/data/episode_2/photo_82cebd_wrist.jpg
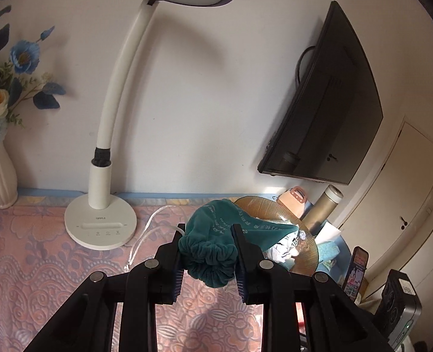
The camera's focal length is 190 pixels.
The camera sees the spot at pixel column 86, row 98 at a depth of 10.5 in.
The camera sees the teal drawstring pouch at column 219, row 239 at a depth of 4.4 in.
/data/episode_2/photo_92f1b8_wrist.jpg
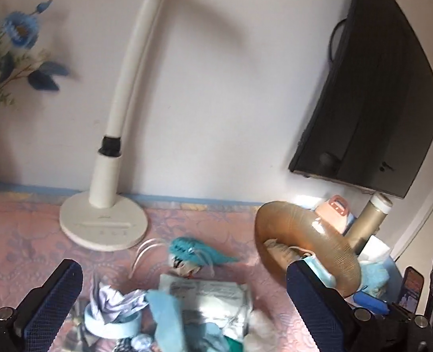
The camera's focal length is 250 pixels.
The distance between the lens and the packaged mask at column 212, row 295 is 11.5 in.
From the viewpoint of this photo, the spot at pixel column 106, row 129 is 14.4 in away.
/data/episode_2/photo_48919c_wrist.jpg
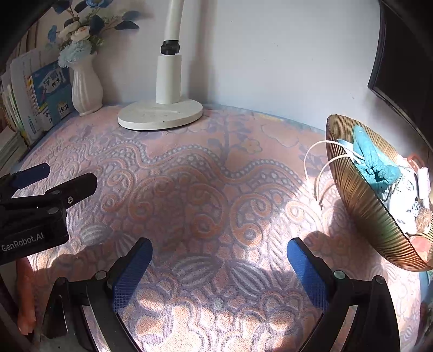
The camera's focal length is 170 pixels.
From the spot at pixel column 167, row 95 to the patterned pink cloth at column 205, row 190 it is 8.9 in.
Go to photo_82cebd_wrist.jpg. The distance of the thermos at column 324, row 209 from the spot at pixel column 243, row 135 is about 14.7 in.
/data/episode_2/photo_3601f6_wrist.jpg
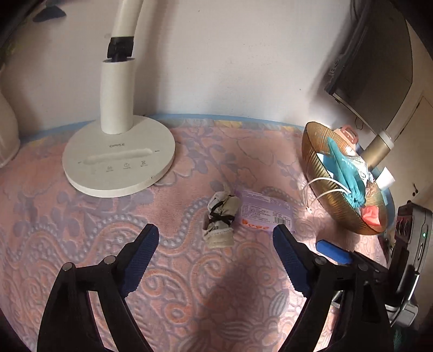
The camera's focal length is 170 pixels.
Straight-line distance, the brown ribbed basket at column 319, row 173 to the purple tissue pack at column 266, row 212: 4.1 in.
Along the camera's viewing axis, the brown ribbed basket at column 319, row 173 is 8.0 in out.
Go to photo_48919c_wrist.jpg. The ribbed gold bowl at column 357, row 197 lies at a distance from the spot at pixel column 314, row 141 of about 7.6 in.
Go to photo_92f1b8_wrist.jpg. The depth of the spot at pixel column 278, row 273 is 14.5 in.
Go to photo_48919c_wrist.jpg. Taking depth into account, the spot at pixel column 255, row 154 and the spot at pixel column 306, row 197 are 3.4 in apart.
